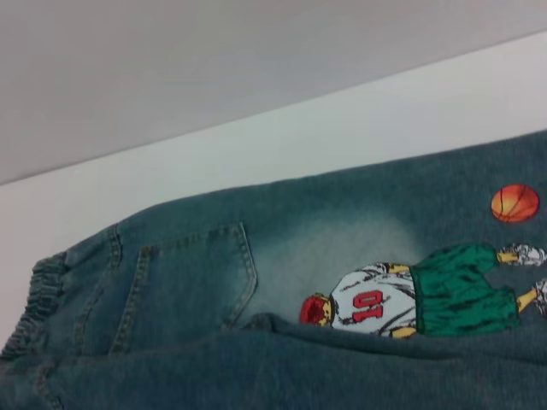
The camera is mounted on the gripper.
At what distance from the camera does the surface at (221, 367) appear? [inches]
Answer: 13.1
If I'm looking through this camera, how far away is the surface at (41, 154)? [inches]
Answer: 25.8
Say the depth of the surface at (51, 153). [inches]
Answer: 25.6
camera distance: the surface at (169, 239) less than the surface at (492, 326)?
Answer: nope
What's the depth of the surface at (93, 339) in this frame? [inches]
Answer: 17.0
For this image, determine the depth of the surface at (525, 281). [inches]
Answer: 11.4
